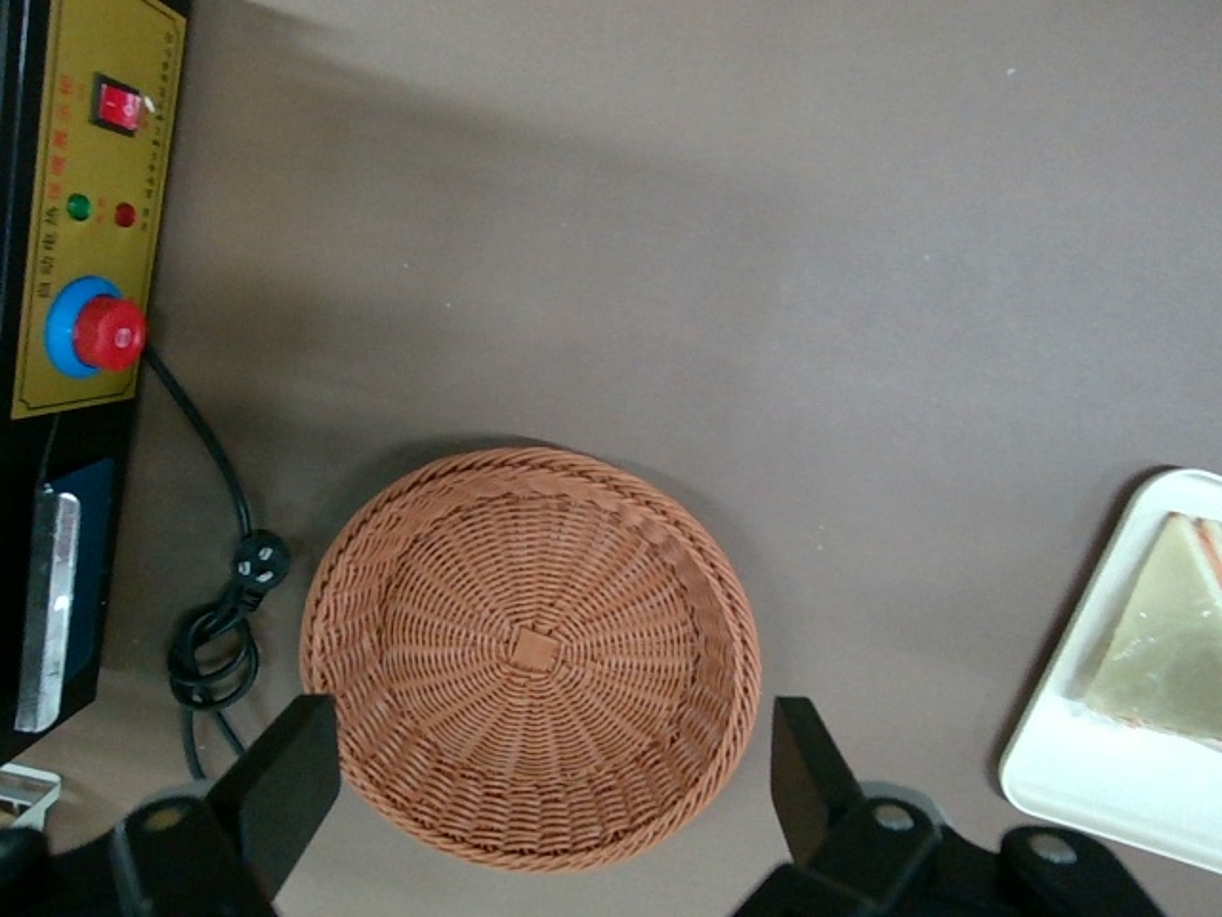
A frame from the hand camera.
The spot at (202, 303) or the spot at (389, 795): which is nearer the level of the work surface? The spot at (202, 303).
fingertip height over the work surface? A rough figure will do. 33 cm.
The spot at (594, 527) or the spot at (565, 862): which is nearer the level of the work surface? The spot at (594, 527).
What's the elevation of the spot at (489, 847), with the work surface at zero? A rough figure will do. 5 cm.
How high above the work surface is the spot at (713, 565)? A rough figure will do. 6 cm.
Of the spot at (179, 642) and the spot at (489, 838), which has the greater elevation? The spot at (489, 838).
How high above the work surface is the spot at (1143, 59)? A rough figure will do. 0 cm.
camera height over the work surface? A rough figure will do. 48 cm.
